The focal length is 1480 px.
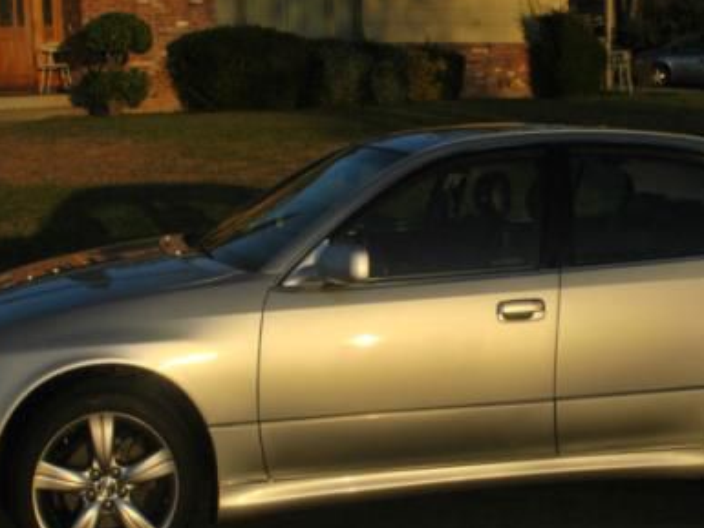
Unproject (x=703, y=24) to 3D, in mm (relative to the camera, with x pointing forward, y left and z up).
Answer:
(50017, -11899, 8125)

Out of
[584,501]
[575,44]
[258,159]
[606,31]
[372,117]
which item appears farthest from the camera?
[606,31]

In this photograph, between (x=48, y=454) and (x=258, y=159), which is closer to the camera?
(x=48, y=454)

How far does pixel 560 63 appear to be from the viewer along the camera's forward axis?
93.8 ft

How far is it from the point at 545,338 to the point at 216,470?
1339mm

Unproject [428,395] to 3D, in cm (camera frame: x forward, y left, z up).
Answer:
(552, -29, -49)

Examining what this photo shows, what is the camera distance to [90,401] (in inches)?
207

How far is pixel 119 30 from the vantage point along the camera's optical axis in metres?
24.2

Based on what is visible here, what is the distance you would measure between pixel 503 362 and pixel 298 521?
1.17 metres

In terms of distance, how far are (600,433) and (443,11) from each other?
23.8 meters

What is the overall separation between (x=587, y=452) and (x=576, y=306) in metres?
0.58

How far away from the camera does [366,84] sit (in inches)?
977

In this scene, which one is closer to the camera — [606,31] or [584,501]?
[584,501]

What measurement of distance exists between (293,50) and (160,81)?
2.66 m

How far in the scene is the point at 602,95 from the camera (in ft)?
93.6

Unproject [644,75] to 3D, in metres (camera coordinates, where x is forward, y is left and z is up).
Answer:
(33.85, -6.71, 4.32)

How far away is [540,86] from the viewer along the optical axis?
2956cm

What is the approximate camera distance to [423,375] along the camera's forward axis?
5.51m

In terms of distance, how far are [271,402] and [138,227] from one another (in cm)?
709

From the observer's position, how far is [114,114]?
2359 centimetres

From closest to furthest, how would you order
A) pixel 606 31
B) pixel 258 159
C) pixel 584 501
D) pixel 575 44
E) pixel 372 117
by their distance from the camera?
pixel 584 501, pixel 258 159, pixel 372 117, pixel 575 44, pixel 606 31

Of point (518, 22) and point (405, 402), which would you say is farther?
point (518, 22)

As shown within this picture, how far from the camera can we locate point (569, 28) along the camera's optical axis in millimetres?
28689
